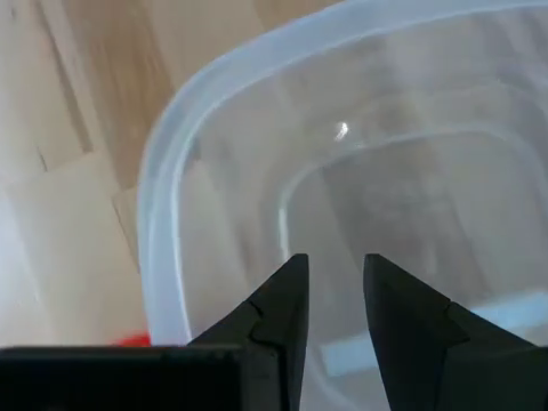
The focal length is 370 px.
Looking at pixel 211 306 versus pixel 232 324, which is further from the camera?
pixel 211 306

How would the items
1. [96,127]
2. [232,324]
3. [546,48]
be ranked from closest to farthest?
[232,324] → [546,48] → [96,127]

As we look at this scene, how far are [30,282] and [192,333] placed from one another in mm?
76

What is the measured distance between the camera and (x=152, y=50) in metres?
0.159

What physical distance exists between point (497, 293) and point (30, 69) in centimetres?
21.4

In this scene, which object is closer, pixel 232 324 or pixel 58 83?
pixel 232 324

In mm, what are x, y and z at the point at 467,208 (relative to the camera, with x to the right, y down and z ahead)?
(73, 1, 133)

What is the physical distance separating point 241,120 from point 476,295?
0.114 meters

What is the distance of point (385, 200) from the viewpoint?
139 mm

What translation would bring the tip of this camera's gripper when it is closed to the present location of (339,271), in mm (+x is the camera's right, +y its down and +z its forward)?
(5, 5, 34)

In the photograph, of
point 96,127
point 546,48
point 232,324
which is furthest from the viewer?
point 96,127

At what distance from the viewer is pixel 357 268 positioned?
0.462 feet

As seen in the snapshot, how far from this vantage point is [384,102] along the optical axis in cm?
14.0

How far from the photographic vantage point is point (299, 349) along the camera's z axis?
0.082 meters

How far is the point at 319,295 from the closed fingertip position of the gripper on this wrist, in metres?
0.039

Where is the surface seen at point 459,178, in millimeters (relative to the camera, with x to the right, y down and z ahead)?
(70, -10, 134)

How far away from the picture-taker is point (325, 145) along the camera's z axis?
0.144 meters

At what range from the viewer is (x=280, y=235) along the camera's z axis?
0.147 metres

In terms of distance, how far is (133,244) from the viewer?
15.9 centimetres

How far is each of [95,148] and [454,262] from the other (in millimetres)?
153

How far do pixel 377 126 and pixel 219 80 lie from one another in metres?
0.066

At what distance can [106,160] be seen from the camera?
0.162m

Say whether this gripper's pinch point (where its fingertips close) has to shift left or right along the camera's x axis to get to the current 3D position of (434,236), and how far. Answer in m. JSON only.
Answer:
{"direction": "right", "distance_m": 0.040}

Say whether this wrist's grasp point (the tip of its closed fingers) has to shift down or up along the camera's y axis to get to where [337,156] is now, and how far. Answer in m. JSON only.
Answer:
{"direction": "up", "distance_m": 0.039}

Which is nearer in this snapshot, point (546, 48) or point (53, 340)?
point (546, 48)

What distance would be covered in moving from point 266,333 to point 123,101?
134 millimetres

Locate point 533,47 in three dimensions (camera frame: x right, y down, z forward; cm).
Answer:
(9.8, -6.0, 13.0)
